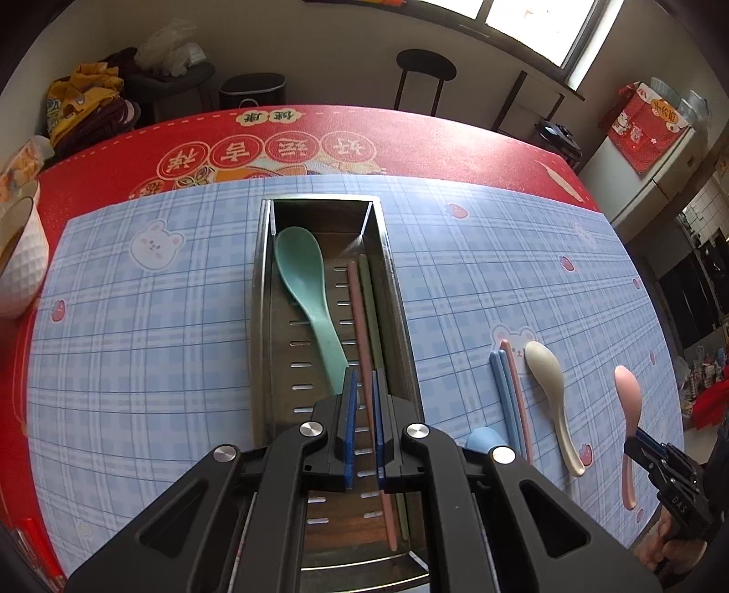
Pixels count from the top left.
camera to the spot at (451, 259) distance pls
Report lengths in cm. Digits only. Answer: 26.5
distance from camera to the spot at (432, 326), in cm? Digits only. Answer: 22.6
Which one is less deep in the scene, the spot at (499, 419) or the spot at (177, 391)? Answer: spot at (177, 391)
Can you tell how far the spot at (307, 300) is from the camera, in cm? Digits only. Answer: 19.9
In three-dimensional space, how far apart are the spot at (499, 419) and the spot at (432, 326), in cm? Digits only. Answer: 9.9
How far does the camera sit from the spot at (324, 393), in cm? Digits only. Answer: 18.5
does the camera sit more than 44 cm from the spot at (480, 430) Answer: No.
